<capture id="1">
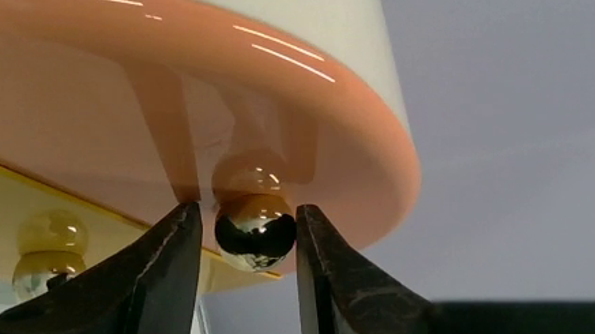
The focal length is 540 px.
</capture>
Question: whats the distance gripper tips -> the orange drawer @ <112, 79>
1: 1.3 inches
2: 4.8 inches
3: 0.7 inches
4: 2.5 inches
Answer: 4

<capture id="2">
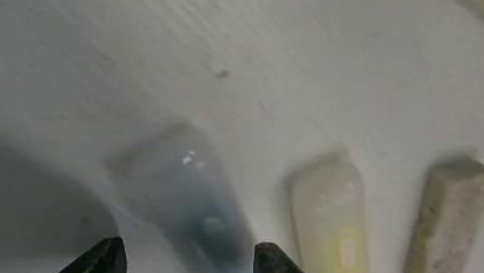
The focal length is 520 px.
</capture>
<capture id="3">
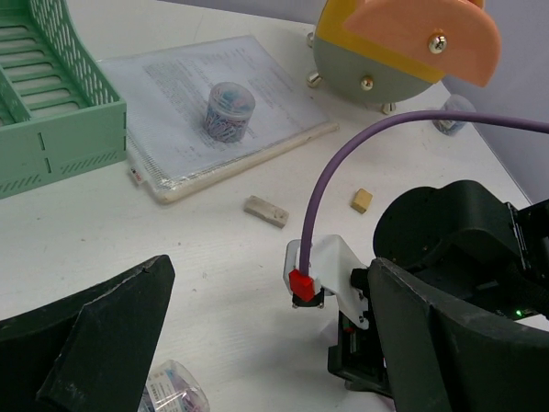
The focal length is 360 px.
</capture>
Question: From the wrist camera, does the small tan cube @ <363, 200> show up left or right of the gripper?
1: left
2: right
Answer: 2

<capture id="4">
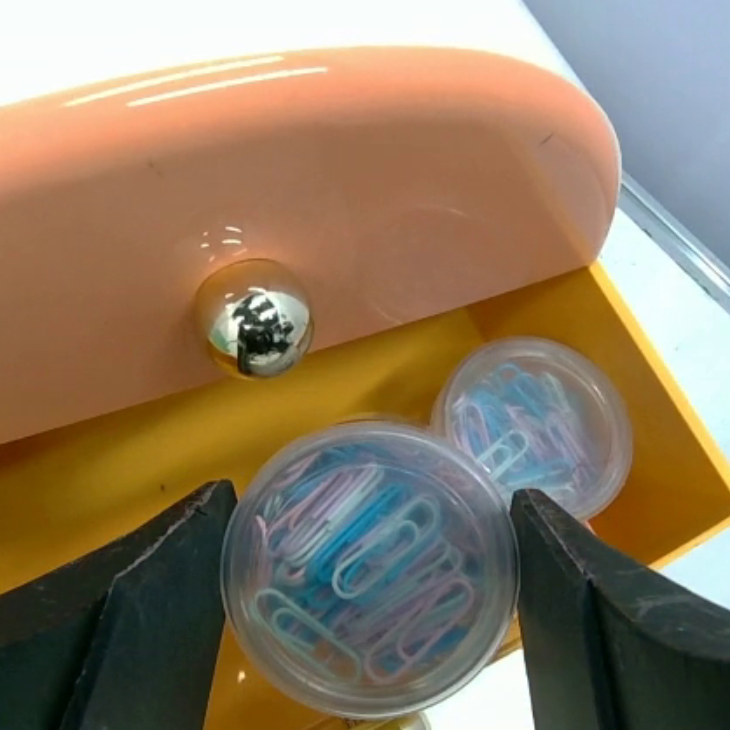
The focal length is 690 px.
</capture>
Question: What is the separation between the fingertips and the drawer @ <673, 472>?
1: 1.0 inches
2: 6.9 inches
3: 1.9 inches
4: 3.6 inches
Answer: 4

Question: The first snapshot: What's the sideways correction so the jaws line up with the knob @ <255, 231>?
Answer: 0.1 inches right

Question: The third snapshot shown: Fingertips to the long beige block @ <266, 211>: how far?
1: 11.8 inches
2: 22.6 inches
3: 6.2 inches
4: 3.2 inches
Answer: 1

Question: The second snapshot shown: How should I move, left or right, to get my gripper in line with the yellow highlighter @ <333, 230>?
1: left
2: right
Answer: 2

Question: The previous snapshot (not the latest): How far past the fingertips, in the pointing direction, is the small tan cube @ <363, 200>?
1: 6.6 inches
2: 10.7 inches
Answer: 2

